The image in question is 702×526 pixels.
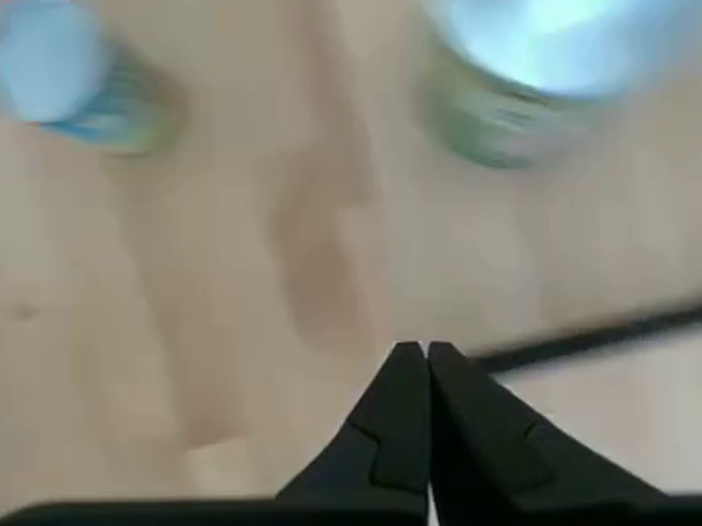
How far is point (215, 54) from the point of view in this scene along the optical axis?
399 mm

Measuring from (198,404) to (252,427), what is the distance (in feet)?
0.129

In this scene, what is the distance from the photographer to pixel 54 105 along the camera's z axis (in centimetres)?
31.3

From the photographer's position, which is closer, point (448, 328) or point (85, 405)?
point (448, 328)

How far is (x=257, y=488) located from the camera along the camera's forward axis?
1.282 ft

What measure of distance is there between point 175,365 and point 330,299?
0.377 ft

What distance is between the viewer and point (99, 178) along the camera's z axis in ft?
1.334

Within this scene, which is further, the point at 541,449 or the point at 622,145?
the point at 622,145

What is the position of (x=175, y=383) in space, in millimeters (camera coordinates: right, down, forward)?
(-118, 81, 398)

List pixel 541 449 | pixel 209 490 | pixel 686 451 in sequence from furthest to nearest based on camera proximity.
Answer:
pixel 209 490
pixel 686 451
pixel 541 449

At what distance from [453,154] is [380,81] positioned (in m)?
0.068

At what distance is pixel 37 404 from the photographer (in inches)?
16.11

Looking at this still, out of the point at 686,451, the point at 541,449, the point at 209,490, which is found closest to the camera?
the point at 541,449

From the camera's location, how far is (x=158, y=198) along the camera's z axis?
40.1 cm

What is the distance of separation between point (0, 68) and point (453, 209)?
0.879 ft

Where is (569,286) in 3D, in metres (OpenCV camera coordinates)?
(0.137, 0.015, 0.370)

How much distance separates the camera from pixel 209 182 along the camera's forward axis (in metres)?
0.397

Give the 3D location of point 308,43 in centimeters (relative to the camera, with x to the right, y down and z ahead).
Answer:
(-2.7, -14.4, 39.1)

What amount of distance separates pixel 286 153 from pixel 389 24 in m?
0.106

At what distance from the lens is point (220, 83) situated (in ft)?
1.306

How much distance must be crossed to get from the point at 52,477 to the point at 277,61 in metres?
0.323

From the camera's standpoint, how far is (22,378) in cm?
41.1
